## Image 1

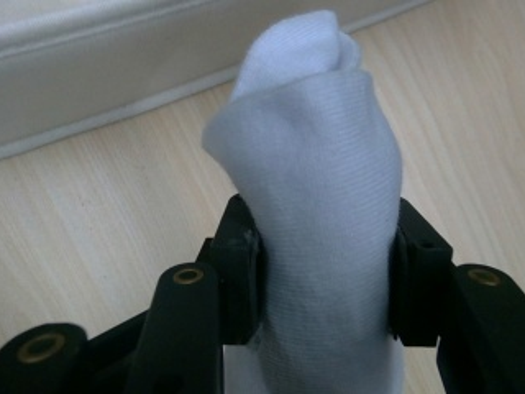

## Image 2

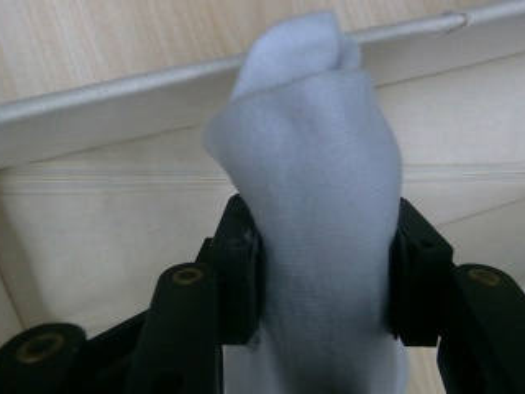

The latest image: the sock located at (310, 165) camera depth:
76 millimetres
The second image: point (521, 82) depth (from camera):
220 millimetres
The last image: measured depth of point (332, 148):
75 millimetres
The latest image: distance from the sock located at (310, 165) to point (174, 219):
144 millimetres
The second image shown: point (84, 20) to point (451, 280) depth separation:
126 millimetres
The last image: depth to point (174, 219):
206 millimetres
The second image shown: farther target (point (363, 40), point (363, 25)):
point (363, 25)
